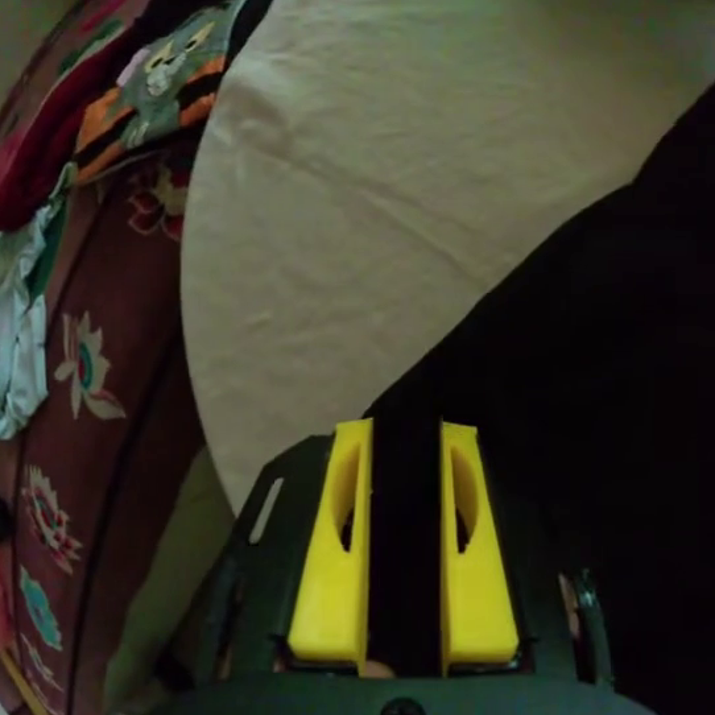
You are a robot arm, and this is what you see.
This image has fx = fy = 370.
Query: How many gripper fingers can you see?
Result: I can see two gripper fingers.
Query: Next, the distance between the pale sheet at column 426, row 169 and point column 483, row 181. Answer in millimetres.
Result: Just about 33mm.
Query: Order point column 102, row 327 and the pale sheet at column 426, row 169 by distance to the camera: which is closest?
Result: That's the pale sheet at column 426, row 169.
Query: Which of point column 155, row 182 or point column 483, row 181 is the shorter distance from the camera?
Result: Point column 483, row 181, by the look of it.
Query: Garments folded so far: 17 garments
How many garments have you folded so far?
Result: I have folded 17 garments so far.
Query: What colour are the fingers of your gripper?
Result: Bright yellow
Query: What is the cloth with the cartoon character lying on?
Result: The dark red floral fabric
